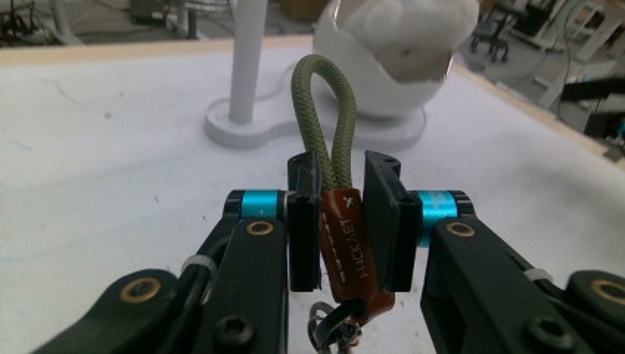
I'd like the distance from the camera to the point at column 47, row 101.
roughly 9.9in

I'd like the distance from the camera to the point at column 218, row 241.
roughly 3.1in

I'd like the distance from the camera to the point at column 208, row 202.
roughly 8.5in

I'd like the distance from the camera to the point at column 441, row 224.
roughly 2.9in

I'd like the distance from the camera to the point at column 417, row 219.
roughly 3.1in

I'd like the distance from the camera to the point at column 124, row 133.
roughly 9.7in

